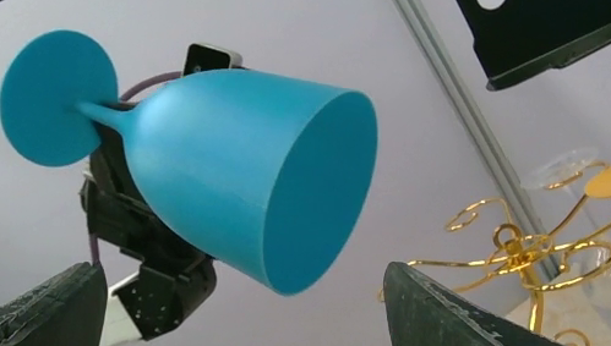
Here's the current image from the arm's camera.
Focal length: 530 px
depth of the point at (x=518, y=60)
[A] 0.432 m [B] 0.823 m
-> A
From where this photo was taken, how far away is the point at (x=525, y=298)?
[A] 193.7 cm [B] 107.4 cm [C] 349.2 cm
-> B
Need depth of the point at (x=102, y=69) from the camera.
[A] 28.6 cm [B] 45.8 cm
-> A
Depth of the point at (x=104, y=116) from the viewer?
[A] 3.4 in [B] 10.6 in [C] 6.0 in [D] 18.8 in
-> B
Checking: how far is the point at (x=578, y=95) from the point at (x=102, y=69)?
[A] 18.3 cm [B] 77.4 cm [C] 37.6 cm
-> B
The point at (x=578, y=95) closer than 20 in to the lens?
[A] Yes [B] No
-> B
